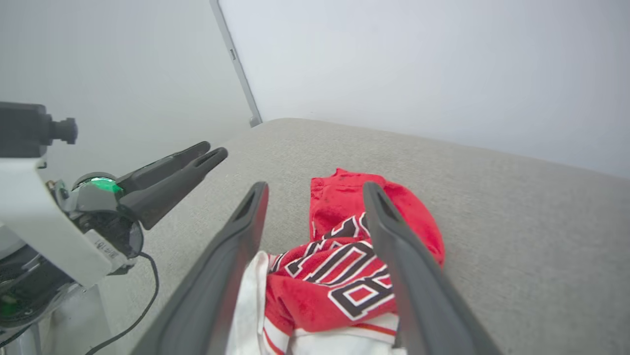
How much distance separates the camera from the black lettering at column 345, row 275? Answer: 184 millimetres.
How much distance separates the camera from the spot at column 371, row 56? Answer: 575 millimetres.
How much distance separates the camera from the spot at column 485, row 97? Answer: 459 millimetres.
How much distance separates the camera from the spot at column 510, row 250? Answer: 219 millimetres.
How much distance separates the camera from the spot at column 88, row 25? Answer: 626 millimetres.
How much distance separates the camera from the spot at column 377, row 171? Answer: 358 millimetres.
